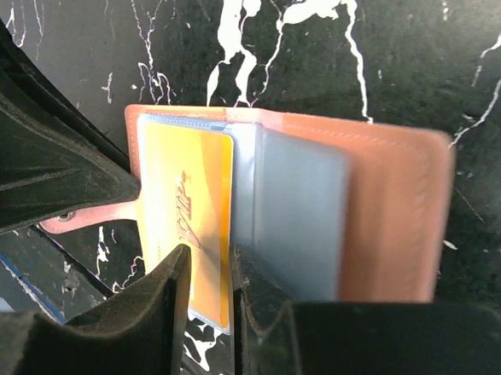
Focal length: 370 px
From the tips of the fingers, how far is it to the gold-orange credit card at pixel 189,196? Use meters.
0.027m
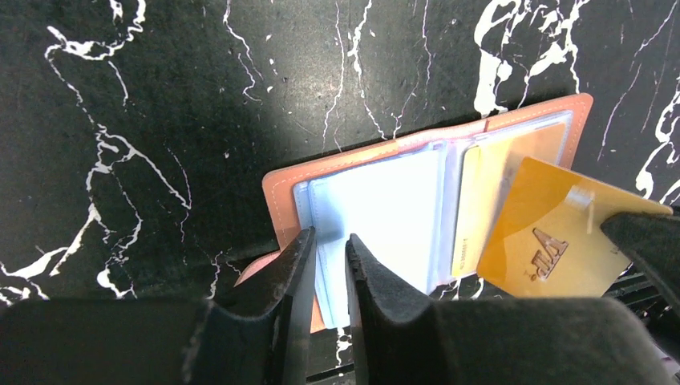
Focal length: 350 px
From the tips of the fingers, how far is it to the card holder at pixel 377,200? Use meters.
0.029m
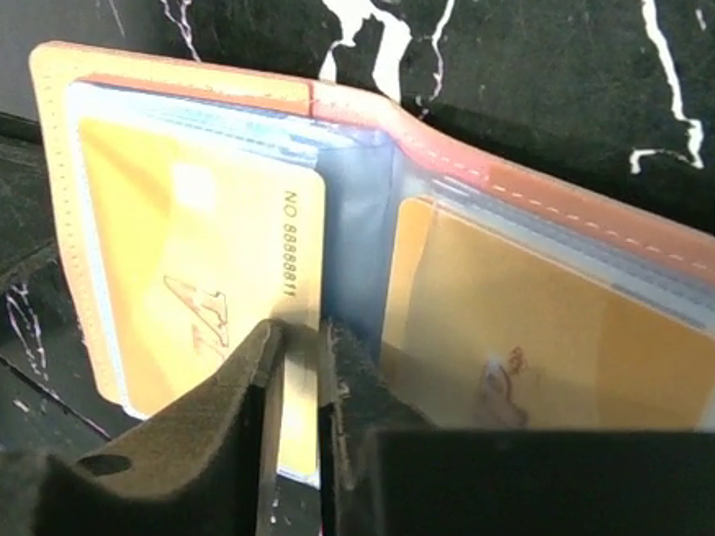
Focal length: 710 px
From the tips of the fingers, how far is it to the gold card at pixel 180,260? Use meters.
0.031m
